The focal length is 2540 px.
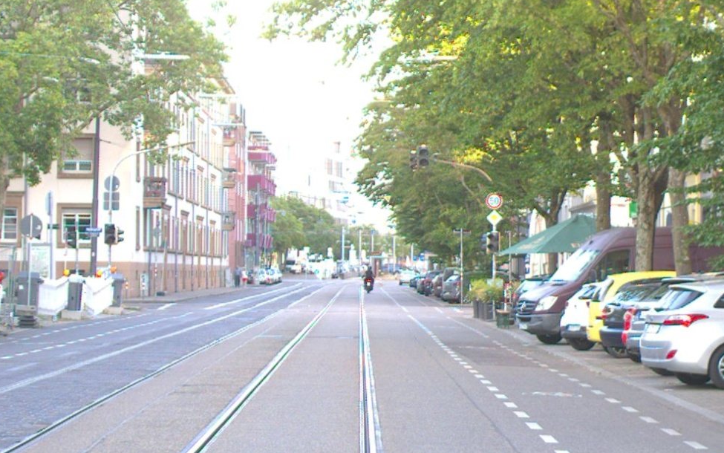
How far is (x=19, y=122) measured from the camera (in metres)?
75.8

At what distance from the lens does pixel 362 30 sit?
47733 millimetres

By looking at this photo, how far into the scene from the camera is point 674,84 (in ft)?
151

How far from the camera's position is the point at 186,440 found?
22.8 m

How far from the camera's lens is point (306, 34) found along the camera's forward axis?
4789 centimetres

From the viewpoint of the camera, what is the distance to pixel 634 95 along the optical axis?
53075 millimetres
